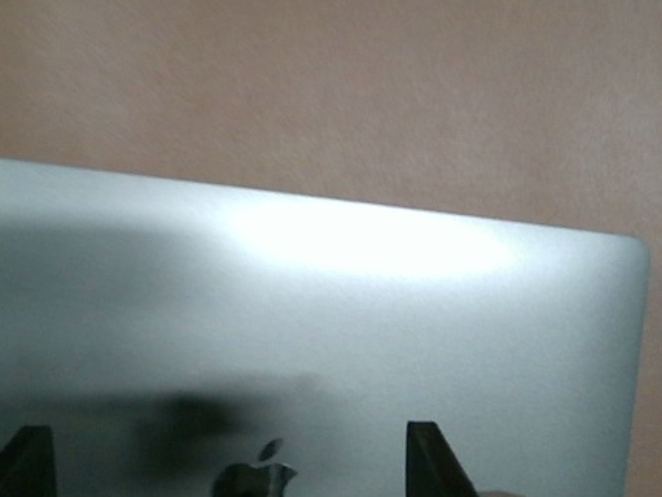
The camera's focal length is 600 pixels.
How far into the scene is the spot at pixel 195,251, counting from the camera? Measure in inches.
About 8.2 inches from the camera.
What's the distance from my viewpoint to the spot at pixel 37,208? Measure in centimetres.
19.2 centimetres.
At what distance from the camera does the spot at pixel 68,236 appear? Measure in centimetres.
Looks like 19.5 centimetres.
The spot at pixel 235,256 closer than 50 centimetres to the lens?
Yep
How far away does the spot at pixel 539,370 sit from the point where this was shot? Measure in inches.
The spot at pixel 539,370 sits about 9.8 inches away.
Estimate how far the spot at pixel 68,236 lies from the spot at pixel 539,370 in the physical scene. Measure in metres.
Just about 0.186 metres.
